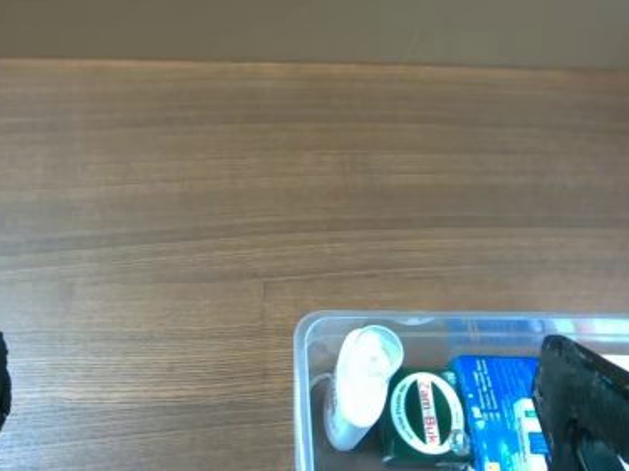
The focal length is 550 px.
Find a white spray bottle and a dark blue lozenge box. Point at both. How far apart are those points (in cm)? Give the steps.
White spray bottle: at (371, 351), depth: about 32.8 cm
Dark blue lozenge box: at (495, 377), depth: about 41.7 cm
Difference across the image: about 12.3 cm
Depth difference = 41.7 - 32.8 = 8.9 cm
Straight-line distance = sqrt(difference across the image^2 + depth difference^2) = sqrt(12.3^2 + 8.9^2) = 15.2 cm
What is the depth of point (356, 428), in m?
0.34
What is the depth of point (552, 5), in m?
0.61
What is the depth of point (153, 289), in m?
0.47
